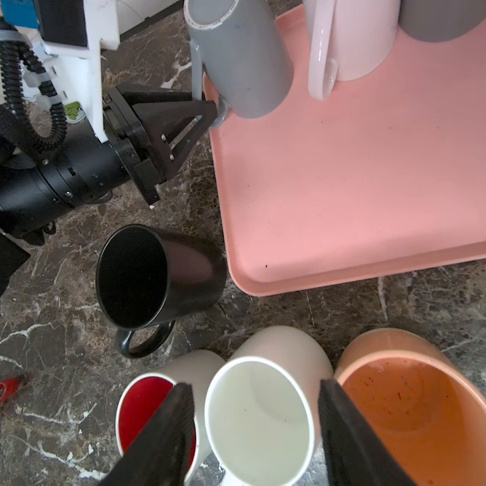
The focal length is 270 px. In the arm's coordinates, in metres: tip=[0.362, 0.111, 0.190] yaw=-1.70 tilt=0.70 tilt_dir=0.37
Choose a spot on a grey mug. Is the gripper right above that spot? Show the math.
Grey mug: pixel (236, 44)
Spot straight below the gripper: (324, 321)
Gap right in the image ≈ -0.050 m
Gap up in the image ≈ 0.213 m
Image right, in the arm's axes = (cos(yaw), sin(yaw)) = (cos(-1.70), sin(-1.70)) = (-0.129, -0.992)
Image up, in the arm's axes = (-sin(yaw), cos(yaw)) = (0.992, -0.129)
Move = gap right * image right + gap up * image up = -0.050 * (-0.129, -0.992) + 0.213 * (0.992, -0.129) = (0.218, 0.022) m
Goal = tip + move = (0.362, 0.111) + (0.218, 0.022) = (0.580, 0.133) m
Length of the move = sqrt(0.218^2 + 0.022^2) = 0.219 m
Lined up (within 0.02 m)? 0.219 >= 0.02, so no
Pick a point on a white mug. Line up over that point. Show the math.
White mug: pixel (263, 390)
Spot straight below the gripper: (324, 321)
Gap right in the image ≈ -0.061 m
Gap up in the image ≈ -0.064 m
Image right, in the arm's axes = (cos(yaw), sin(yaw)) = (cos(-1.70), sin(-1.70)) = (-0.129, -0.992)
Image up, in the arm's axes = (-sin(yaw), cos(yaw)) = (0.992, -0.129)
Move = gap right * image right + gap up * image up = -0.061 * (-0.129, -0.992) + (-0.064) * (0.992, -0.129) = (-0.056, 0.069) m
Goal = tip + move = (0.362, 0.111) + (-0.056, 0.069) = (0.306, 0.180) m
Length of the move = sqrt((-0.056)^2 + 0.069^2) = 0.089 m
Already lined up (within 0.02 m)? 0.089 >= 0.02, so no
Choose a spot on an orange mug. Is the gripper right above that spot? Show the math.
Orange mug: pixel (428, 412)
Spot straight below the gripper: (324, 321)
Gap right in the image ≈ 0.080 m
Gap up in the image ≈ -0.061 m
Image right, in the arm's axes = (cos(yaw), sin(yaw)) = (cos(-1.70), sin(-1.70)) = (-0.129, -0.992)
Image up, in the arm's axes = (-sin(yaw), cos(yaw)) = (0.992, -0.129)
Move = gap right * image right + gap up * image up = 0.080 * (-0.129, -0.992) + (-0.061) * (0.992, -0.129) = (-0.071, -0.071) m
Goal = tip + move = (0.362, 0.111) + (-0.071, -0.071) = (0.291, 0.040) m
Length of the move = sqrt((-0.071)^2 + (-0.071)^2) = 0.100 m
Lined up (within 0.02 m)? 0.100 >= 0.02, so no
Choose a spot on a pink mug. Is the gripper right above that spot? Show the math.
Pink mug: pixel (352, 27)
Spot straight below the gripper: (324, 321)
Gap right in the image ≈ 0.038 m
Gap up in the image ≈ 0.220 m
Image right, in the arm's axes = (cos(yaw), sin(yaw)) = (cos(-1.70), sin(-1.70)) = (-0.129, -0.992)
Image up, in the arm's axes = (-sin(yaw), cos(yaw)) = (0.992, -0.129)
Move = gap right * image right + gap up * image up = 0.038 * (-0.129, -0.992) + 0.220 * (0.992, -0.129) = (0.213, -0.066) m
Goal = tip + move = (0.362, 0.111) + (0.213, -0.066) = (0.575, 0.045) m
Length of the move = sqrt(0.213^2 + (-0.066)^2) = 0.223 m
Lined up (within 0.02 m)? 0.223 >= 0.02, so no
